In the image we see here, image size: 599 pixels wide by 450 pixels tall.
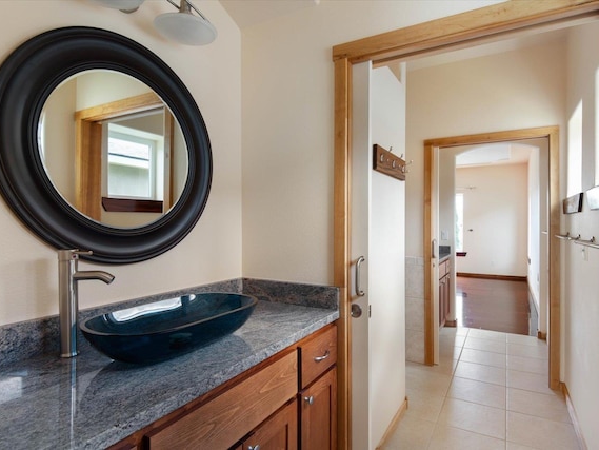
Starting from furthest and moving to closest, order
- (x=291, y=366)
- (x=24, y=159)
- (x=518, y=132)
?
(x=518, y=132)
(x=291, y=366)
(x=24, y=159)

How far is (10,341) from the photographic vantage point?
1.06 m

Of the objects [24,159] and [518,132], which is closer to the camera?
[24,159]

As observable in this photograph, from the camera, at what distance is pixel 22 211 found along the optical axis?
108 cm

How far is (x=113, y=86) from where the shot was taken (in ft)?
4.41

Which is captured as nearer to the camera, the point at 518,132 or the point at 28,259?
the point at 28,259

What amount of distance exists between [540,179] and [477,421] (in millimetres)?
2921

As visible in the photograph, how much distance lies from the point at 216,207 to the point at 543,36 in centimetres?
293

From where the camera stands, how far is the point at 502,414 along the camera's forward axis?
7.39ft

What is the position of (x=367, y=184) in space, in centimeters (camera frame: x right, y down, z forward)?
(32, -19, 158)

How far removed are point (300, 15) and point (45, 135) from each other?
4.23ft

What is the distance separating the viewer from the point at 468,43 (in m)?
1.45

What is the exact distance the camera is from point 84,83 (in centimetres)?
126

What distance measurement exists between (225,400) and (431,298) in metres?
2.54

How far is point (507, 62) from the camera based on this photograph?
2.88m

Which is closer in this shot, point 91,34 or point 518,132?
point 91,34

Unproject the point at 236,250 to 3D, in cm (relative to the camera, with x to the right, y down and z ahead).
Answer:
(-35, 14, 190)

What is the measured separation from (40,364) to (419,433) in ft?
6.72

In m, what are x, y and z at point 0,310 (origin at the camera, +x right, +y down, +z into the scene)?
(-0.90, 0.26, 1.06)

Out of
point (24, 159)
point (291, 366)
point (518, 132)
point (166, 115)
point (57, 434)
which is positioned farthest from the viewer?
point (518, 132)

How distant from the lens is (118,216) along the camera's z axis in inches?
53.4

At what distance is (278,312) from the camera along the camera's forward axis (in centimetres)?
160

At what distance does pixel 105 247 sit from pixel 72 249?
0.11 metres
